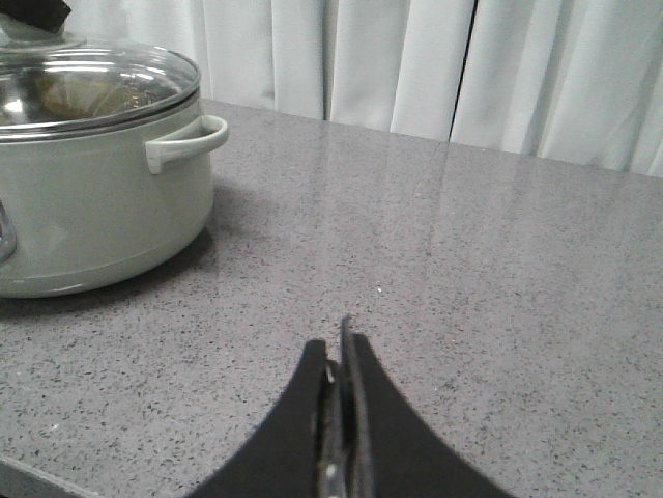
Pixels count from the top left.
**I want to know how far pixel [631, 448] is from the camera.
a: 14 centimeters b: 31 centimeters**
b: 31 centimeters

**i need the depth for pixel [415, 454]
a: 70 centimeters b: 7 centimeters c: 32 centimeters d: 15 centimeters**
b: 7 centimeters

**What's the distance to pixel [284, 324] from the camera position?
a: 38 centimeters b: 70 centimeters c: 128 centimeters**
a: 38 centimeters

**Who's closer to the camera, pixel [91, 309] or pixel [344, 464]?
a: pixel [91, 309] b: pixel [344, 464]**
b: pixel [344, 464]

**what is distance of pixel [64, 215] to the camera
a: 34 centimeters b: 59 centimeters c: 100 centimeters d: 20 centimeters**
a: 34 centimeters

